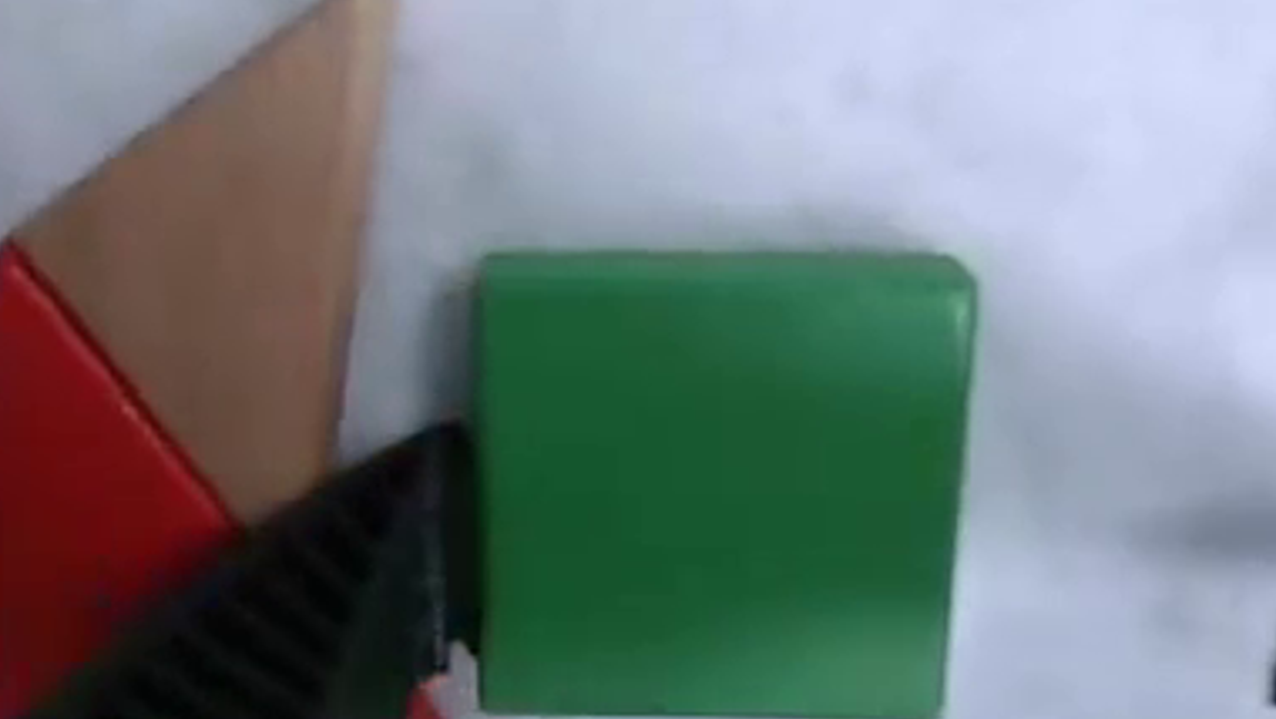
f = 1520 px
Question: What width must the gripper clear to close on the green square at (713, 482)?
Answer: 3.3 centimetres.

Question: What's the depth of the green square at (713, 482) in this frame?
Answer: 10.5 centimetres.

